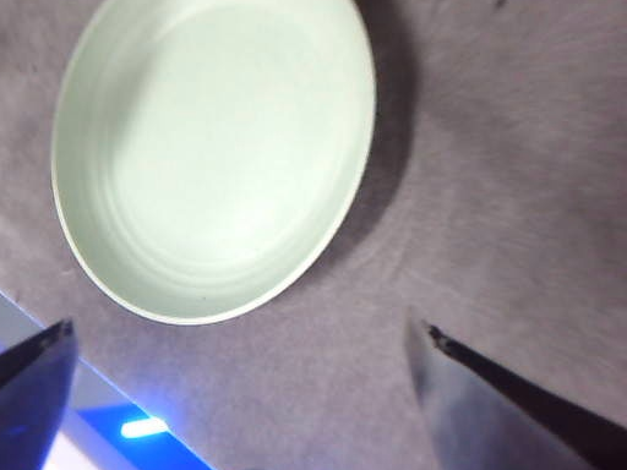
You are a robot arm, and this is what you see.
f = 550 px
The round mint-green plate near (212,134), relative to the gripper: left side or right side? That's left.
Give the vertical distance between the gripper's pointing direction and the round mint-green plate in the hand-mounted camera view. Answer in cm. It's 1.3cm up.
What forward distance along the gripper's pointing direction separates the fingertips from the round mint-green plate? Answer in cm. 17.5cm more.
